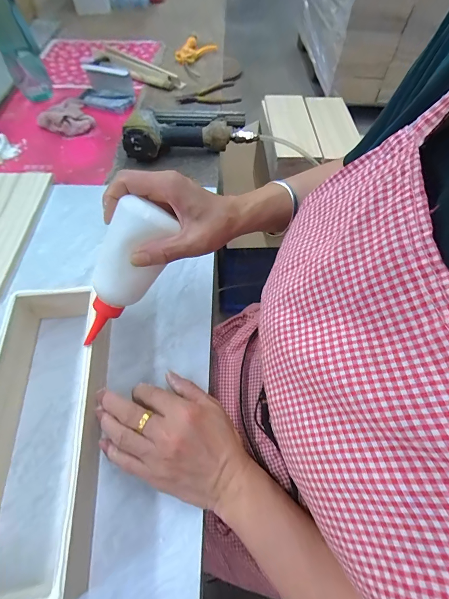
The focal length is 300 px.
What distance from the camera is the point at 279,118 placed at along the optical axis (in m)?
0.765

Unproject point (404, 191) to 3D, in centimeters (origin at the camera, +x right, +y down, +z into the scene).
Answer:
(9.0, -5.4, 14.8)

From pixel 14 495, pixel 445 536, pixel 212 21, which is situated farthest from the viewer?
pixel 212 21

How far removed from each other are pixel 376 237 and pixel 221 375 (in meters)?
0.279

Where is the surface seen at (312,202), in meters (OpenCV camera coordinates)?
(0.067, -0.074, 0.226)

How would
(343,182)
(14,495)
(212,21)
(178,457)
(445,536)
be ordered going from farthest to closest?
(212,21), (14,495), (178,457), (343,182), (445,536)

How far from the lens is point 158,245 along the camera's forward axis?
267 mm

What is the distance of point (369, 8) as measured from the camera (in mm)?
1418

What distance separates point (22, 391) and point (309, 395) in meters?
0.343

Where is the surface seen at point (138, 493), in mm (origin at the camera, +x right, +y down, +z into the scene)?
(-85, 192, 293)

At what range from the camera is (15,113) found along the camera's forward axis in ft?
2.223

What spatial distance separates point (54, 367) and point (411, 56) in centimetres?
222.6

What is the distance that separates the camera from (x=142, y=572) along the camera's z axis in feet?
0.863

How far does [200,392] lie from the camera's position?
1.042 feet

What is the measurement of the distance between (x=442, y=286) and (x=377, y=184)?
0.072 m

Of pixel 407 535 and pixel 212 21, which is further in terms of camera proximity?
pixel 212 21

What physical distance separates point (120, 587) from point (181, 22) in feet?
4.145

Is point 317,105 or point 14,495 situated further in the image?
point 317,105

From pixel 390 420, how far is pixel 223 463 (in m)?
0.195

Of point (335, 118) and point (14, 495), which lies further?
point (335, 118)

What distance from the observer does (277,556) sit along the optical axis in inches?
8.97

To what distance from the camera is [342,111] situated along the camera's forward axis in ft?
2.678

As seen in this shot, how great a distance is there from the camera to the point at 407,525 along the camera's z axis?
0.118 meters
